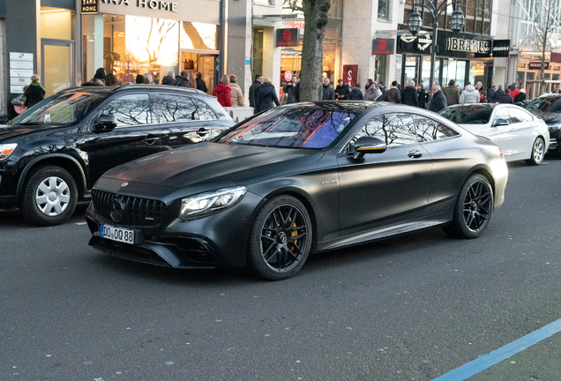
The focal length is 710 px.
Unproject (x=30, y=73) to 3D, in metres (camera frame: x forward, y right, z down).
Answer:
(18.64, -6.61, -3.09)

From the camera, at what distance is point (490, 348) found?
4.46 metres

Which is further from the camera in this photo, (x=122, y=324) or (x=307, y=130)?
(x=307, y=130)

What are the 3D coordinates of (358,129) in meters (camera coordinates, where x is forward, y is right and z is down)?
(6.66, 0.74, -0.58)

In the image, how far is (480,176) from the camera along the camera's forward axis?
7.78m

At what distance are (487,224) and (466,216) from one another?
395 millimetres

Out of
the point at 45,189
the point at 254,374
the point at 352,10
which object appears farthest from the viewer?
the point at 352,10

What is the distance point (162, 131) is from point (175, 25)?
48.6 ft

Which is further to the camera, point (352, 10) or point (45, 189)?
point (352, 10)

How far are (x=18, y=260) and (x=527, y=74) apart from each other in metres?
46.9

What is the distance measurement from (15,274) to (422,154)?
13.2ft

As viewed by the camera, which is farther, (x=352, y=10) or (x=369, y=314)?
(x=352, y=10)

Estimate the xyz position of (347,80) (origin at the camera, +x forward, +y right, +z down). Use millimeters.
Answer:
(33062, 3163, -5148)

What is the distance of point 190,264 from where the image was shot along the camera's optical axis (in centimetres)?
562

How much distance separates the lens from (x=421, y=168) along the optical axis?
7078 millimetres

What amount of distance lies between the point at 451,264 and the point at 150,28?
696 inches

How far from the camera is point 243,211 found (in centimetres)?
559

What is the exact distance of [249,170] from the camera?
582 centimetres

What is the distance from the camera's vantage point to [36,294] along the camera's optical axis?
5.48 meters

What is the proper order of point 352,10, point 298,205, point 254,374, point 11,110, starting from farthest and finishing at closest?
point 352,10 > point 11,110 > point 298,205 > point 254,374

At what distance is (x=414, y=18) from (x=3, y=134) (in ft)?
58.7

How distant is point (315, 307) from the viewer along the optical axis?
5266 mm

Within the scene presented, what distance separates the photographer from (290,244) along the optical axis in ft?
19.7
